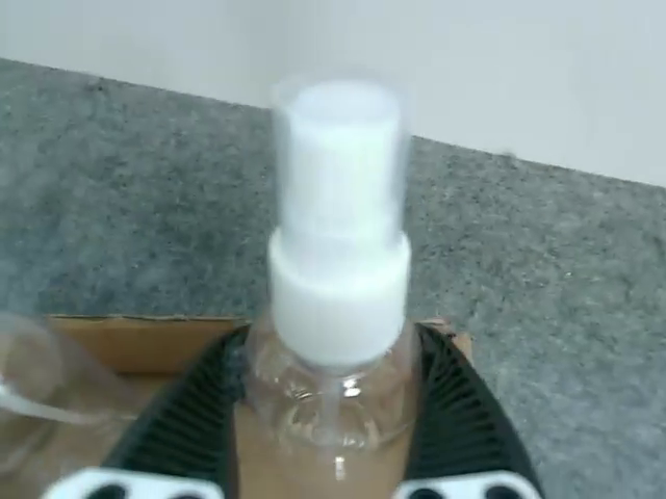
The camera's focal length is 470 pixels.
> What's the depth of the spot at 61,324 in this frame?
6.1 inches
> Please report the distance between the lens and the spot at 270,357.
4.2 inches
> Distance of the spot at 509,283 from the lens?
8.2 inches
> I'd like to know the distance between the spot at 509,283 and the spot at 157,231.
6.4 inches
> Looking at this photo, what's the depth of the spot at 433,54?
8.5 inches
